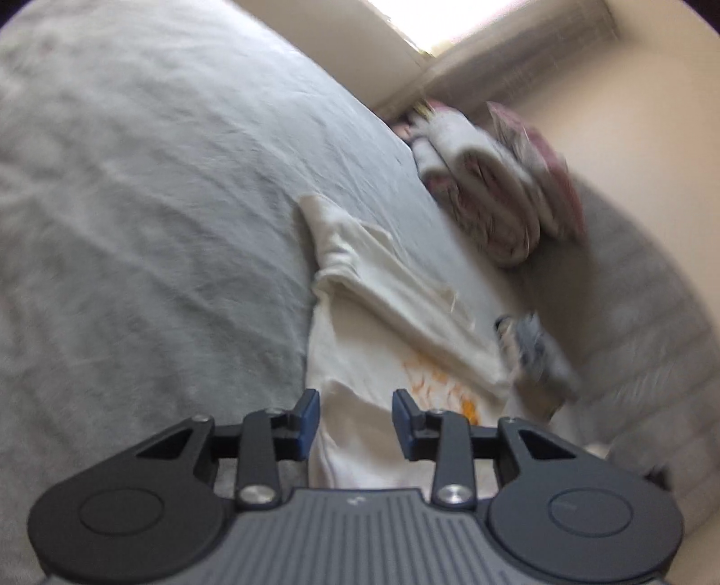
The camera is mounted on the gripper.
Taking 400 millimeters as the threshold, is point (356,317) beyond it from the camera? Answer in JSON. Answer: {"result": false}
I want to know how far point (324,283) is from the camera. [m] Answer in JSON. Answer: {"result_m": 0.248}
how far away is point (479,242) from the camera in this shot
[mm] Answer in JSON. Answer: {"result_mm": 1112}
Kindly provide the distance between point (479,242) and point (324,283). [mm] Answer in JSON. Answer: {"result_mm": 1008}
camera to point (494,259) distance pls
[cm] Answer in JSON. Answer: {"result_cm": 114.3}
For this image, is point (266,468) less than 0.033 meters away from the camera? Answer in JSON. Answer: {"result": false}
